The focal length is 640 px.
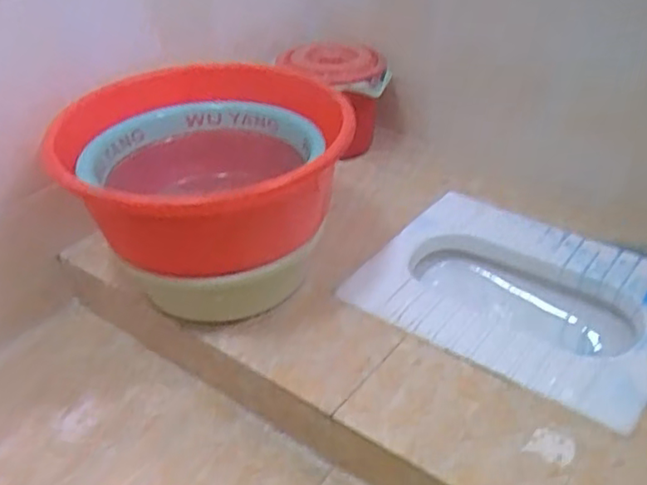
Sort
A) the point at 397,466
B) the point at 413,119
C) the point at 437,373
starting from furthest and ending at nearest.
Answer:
the point at 413,119
the point at 437,373
the point at 397,466

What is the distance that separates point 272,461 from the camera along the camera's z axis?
3.010 ft

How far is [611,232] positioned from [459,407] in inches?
20.12

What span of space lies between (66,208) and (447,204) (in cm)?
68.0

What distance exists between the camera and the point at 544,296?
1068 millimetres

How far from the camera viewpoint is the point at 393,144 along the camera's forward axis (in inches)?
52.64

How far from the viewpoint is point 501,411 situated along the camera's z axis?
0.820 metres

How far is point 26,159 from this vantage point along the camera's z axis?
99.7cm

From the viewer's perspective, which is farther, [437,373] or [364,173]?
[364,173]

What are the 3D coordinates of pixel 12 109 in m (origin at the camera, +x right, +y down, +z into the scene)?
(-0.437, -0.189, 0.951)

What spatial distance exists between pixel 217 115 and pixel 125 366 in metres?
0.427

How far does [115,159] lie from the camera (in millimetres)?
959

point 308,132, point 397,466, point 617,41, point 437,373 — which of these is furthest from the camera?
point 617,41

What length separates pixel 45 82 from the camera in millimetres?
956

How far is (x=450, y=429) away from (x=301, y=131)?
507mm

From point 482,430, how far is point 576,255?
411 millimetres

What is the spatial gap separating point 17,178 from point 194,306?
0.338m

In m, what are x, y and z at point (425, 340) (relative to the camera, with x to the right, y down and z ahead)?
(0.153, 0.146, 0.938)

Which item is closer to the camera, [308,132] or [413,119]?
[308,132]

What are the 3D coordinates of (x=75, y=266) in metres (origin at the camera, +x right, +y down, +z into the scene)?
(-0.425, 0.041, 1.141)

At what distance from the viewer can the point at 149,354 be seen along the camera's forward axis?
3.495ft

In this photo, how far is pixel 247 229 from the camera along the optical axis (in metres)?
0.838
